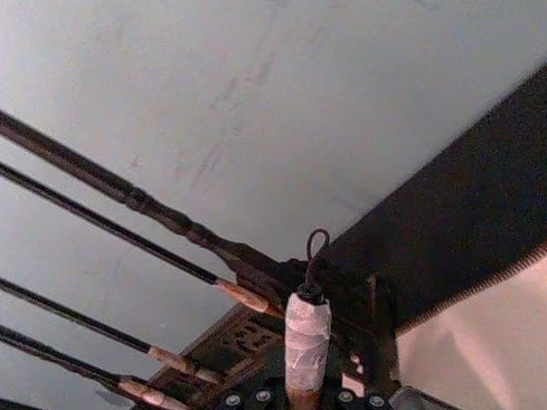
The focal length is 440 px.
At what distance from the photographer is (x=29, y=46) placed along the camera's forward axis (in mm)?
376

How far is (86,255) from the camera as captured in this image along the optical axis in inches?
22.18

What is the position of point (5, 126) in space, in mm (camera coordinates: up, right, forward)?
(40, -138, 229)

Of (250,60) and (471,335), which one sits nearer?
(471,335)

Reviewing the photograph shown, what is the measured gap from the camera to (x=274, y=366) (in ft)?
0.507

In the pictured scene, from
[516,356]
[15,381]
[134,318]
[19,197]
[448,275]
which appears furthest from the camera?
[15,381]

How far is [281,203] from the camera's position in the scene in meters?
0.460

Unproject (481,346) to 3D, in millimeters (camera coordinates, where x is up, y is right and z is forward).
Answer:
(-81, 118, 245)

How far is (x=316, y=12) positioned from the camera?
32.8cm

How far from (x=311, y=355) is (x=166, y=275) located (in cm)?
45.7

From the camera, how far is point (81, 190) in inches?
19.17

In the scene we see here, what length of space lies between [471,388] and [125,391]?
1.012 feet

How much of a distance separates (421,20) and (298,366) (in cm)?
27.8

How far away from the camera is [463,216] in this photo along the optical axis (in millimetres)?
316

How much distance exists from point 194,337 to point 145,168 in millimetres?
321

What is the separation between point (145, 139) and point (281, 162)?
13.2 centimetres

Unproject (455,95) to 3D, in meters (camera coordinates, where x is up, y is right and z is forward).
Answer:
(0.089, 0.148, 0.356)

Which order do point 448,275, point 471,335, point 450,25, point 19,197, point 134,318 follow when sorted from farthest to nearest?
point 134,318 → point 19,197 → point 450,25 → point 448,275 → point 471,335

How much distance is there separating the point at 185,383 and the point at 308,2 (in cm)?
34.2

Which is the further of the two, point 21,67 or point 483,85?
point 21,67

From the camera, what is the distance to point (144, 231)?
518mm

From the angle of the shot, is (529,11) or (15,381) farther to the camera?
(15,381)

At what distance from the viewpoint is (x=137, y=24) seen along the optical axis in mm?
351
